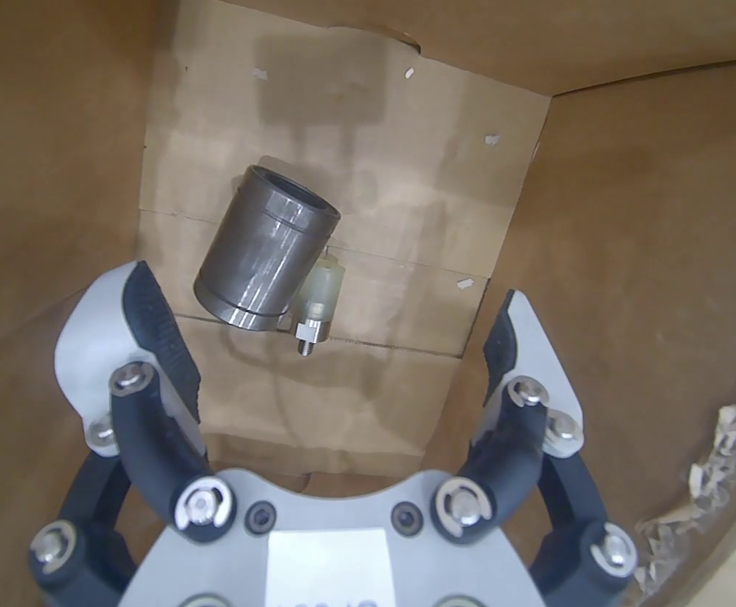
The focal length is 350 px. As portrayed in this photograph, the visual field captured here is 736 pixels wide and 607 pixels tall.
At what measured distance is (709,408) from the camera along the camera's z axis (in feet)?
0.377

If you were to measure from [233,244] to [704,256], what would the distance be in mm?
181

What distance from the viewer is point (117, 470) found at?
7.9 centimetres

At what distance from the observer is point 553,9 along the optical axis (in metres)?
0.106

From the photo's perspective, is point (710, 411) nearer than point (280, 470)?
Yes

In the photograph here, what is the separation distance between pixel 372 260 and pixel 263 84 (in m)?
0.115

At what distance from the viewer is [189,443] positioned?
7.7 centimetres

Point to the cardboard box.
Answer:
[9,150]

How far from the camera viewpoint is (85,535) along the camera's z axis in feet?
0.212

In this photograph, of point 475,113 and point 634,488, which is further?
point 475,113

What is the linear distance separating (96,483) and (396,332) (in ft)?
0.611

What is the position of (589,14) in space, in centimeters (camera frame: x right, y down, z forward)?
(7.2, -9.3, 10.4)

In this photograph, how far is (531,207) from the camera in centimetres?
20.6

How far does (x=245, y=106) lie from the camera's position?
0.172 metres

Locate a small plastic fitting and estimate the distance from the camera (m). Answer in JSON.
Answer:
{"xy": [320, 290], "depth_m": 0.204}

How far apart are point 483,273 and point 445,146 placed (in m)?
0.085

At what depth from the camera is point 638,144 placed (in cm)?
14.6

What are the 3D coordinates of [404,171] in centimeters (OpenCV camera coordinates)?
(2.2, -7.7, 19.9)

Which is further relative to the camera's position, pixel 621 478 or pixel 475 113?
pixel 475 113
